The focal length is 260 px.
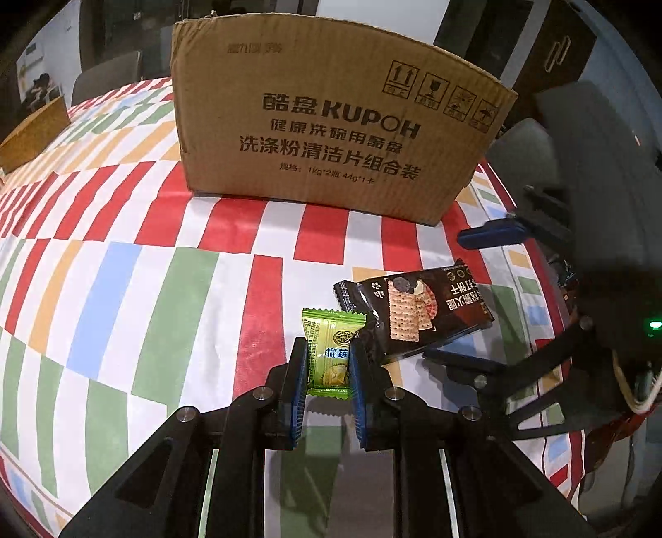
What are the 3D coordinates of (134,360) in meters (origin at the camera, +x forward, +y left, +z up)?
(0.122, 0.124, -0.050)

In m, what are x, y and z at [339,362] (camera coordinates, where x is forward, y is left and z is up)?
(0.111, -0.005, -0.037)

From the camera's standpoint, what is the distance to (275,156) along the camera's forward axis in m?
0.167

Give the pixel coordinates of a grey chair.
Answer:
(538, 145)

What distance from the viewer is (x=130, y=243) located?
0.530 ft

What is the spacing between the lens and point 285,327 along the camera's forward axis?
15.6 cm

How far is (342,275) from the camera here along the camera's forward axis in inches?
7.22

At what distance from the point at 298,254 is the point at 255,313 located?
0.055 m

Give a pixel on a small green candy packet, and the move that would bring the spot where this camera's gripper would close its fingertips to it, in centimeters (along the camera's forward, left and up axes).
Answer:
(331, 352), offset (-1.8, -0.2, 0.3)

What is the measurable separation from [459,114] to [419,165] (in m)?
0.052

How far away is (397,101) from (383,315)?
0.137 meters

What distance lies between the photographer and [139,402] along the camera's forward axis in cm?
11.1

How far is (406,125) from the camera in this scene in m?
0.140

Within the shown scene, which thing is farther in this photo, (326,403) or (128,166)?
(128,166)

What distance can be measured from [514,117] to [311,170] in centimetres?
265.8

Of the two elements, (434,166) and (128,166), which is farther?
(128,166)

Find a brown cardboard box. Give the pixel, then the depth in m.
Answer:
(331, 124), 0.144 m

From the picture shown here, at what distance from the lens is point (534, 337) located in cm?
19.1

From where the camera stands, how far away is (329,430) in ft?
0.423

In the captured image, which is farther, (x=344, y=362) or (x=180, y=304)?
(x=180, y=304)
